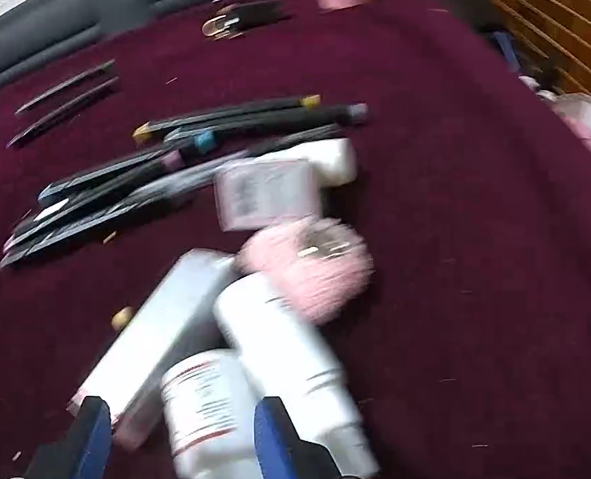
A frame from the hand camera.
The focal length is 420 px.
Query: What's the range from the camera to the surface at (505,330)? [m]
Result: 0.176 m
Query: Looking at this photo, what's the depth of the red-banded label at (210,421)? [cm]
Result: 13.8 cm
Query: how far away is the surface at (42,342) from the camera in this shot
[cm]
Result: 21.1 cm
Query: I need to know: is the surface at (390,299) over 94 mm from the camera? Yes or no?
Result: Yes
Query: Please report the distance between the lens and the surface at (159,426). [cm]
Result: 16.8 cm
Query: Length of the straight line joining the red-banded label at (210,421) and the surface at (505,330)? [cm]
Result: 13.7 cm
